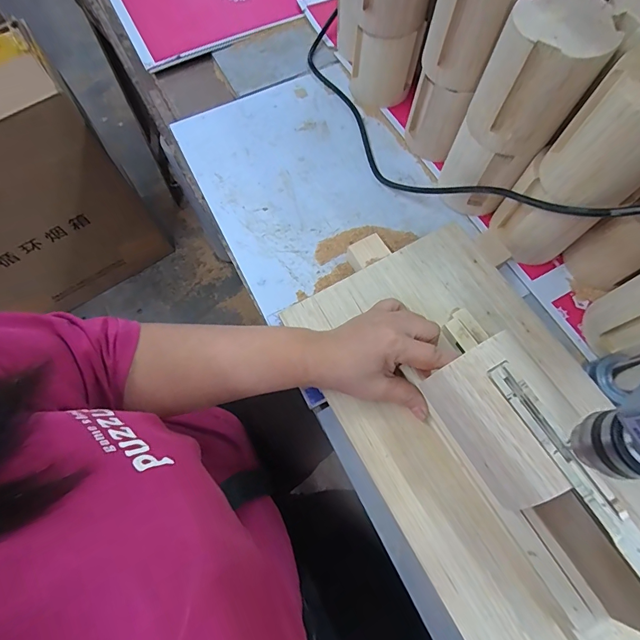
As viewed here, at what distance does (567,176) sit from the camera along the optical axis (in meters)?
0.331

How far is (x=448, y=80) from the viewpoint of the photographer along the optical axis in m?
0.388

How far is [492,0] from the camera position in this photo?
0.316m

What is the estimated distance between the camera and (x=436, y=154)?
46.4cm

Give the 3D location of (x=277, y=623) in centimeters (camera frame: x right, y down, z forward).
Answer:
(-2.4, 16.5, 23.3)

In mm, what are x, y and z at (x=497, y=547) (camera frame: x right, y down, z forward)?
(133, 171, 324)

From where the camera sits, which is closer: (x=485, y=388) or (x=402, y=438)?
(x=485, y=388)

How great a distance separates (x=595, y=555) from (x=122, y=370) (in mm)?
338

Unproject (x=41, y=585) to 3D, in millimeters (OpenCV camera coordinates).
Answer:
(-94, 89, 140)

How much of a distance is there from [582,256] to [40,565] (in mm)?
490

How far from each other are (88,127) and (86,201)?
0.565 feet

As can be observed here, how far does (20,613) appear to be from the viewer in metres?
0.132

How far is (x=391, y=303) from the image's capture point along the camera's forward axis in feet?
1.216

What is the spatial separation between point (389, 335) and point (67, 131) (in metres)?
0.795

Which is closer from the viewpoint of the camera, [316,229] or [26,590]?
[26,590]

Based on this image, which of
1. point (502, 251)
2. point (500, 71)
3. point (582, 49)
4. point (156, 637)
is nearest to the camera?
point (156, 637)

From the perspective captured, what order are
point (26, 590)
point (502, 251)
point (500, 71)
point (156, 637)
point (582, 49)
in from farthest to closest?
point (502, 251) > point (500, 71) > point (582, 49) > point (156, 637) > point (26, 590)

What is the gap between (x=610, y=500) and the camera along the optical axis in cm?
25.6

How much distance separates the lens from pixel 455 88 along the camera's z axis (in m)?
0.391

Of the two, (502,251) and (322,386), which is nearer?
(322,386)

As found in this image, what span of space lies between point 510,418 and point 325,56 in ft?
1.751

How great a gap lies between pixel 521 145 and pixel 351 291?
0.201 meters

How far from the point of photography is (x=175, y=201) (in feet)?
4.069
